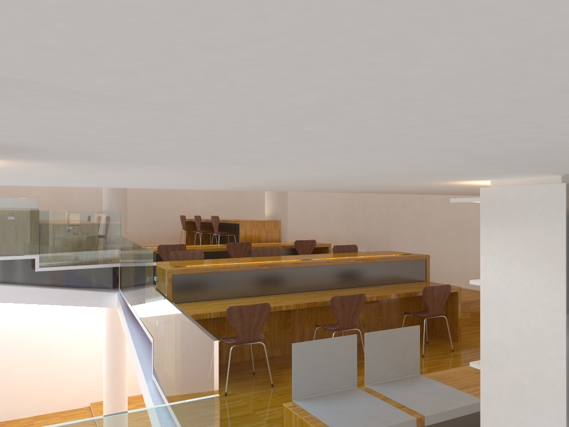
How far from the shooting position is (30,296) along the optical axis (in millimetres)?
6609

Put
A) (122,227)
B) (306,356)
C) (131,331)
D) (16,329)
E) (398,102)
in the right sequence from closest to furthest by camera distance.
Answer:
(398,102), (306,356), (131,331), (122,227), (16,329)

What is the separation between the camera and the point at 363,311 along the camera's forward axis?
17.8 feet

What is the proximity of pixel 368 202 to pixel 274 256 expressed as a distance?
396 centimetres

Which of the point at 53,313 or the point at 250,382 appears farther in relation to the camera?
the point at 53,313

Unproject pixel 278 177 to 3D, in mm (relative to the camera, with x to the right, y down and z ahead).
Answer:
(-23, -127, 1743)

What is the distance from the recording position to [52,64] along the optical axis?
1.36 feet

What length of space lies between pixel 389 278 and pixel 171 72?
214 inches

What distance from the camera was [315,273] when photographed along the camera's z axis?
5.18m

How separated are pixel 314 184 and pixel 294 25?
6.13 feet

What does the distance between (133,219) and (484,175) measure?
33.2 feet

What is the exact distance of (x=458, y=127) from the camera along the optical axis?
0.72m

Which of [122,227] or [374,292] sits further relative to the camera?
[122,227]

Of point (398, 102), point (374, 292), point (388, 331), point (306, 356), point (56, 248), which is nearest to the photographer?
point (398, 102)

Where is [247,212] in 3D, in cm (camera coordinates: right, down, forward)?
(-92, -2, 1223)

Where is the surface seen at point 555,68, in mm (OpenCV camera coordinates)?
(235, -126, 427)

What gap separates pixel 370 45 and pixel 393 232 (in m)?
8.48

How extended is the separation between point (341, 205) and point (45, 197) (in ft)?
19.9

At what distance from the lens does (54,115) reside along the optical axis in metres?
0.63

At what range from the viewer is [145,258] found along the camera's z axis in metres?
4.79

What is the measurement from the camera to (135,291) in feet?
18.1

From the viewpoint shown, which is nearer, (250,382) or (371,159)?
(371,159)

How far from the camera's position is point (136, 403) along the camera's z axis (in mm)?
10472
